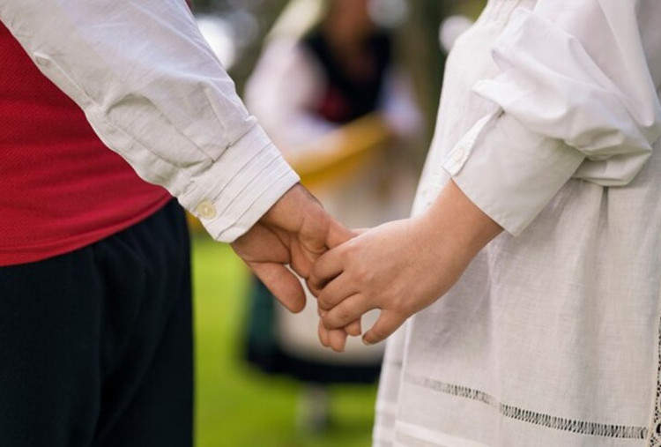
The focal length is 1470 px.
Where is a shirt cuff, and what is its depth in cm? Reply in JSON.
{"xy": [509, 170], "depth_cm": 134.0}
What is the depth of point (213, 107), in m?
1.328
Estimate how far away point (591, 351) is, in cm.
134.8
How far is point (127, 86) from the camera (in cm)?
129.3
